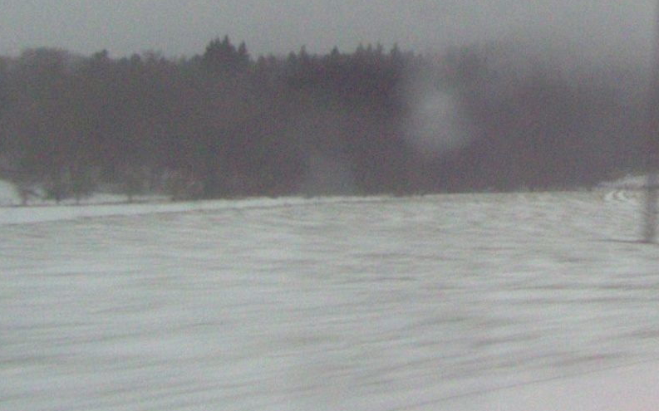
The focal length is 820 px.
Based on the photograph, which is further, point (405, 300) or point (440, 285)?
point (440, 285)

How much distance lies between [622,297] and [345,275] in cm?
630

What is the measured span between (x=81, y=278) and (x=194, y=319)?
712 centimetres

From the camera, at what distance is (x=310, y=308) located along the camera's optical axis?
12.4 m

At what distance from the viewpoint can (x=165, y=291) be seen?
1535cm

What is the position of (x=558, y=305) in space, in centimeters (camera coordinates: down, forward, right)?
(136, 1130, 323)

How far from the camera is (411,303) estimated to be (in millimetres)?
12457

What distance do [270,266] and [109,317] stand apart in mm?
7100

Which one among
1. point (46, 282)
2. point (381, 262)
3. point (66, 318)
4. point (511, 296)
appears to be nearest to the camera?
point (66, 318)

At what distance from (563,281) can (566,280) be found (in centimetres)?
36

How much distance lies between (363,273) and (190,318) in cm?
593

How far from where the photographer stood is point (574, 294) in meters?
12.9

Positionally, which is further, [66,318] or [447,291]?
[447,291]

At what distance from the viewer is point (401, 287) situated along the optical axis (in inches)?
568

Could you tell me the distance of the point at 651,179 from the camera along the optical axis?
2492 centimetres

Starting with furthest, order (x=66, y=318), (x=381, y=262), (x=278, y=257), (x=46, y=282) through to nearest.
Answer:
(x=278, y=257)
(x=381, y=262)
(x=46, y=282)
(x=66, y=318)

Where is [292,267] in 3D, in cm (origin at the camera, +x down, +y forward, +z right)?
(131, 1857, -71)

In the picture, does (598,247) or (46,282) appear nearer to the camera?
(46,282)

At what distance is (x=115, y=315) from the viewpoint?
12364mm

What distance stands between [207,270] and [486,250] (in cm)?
786

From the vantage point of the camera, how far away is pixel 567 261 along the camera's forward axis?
18426 millimetres

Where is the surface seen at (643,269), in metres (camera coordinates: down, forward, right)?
(1.32, 16.60, 6.61)

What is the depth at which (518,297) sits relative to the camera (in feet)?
42.1
